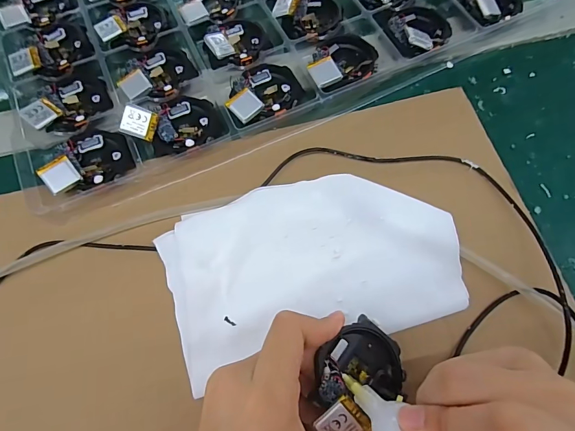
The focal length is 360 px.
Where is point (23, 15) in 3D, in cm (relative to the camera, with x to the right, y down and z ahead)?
(-23.0, -17.4, 31.4)

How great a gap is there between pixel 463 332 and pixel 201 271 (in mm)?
172

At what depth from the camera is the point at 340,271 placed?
239 mm

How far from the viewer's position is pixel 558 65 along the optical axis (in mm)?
298

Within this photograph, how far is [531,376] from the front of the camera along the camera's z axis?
14.7cm

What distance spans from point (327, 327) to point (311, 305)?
4.5cm

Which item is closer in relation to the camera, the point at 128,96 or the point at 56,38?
the point at 128,96

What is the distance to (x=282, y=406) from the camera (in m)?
0.153

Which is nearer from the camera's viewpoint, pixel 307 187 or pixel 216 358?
pixel 216 358

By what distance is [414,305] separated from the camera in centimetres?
22.6

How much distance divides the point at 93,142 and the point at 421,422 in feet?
0.901

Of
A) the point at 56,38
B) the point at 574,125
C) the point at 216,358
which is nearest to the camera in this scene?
the point at 216,358

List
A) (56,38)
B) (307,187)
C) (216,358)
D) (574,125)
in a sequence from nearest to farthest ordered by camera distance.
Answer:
1. (216,358)
2. (307,187)
3. (574,125)
4. (56,38)

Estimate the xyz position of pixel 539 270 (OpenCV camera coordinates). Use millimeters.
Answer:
(166, 36, 237)

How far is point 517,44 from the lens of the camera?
1.006 ft

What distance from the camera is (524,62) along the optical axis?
301 mm

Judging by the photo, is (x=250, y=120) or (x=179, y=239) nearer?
(x=179, y=239)

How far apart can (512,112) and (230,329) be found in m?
0.268

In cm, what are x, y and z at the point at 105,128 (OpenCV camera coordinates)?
(-14.0, -6.7, 27.8)

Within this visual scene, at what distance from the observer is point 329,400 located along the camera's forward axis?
0.602 ft

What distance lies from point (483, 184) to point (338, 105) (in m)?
0.121

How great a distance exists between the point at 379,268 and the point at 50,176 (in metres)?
0.232

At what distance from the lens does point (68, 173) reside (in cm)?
25.1
